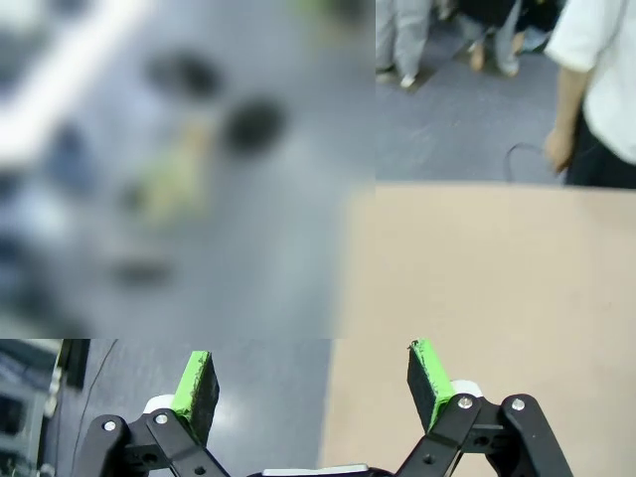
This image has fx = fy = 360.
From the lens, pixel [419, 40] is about 1.73 m away.
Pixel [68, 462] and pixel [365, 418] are 1.92 m apart.
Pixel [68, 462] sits 1.33 m from the camera.
